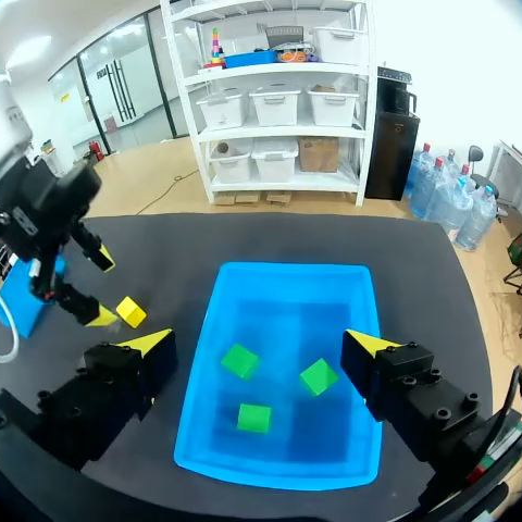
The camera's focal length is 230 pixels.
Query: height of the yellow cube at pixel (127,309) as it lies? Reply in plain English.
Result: Its top is 29 mm up.
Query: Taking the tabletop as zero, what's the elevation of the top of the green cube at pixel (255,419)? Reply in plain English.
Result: Its top is 36 mm up.
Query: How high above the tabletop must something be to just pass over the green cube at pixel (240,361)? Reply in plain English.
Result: Its top is 35 mm up.
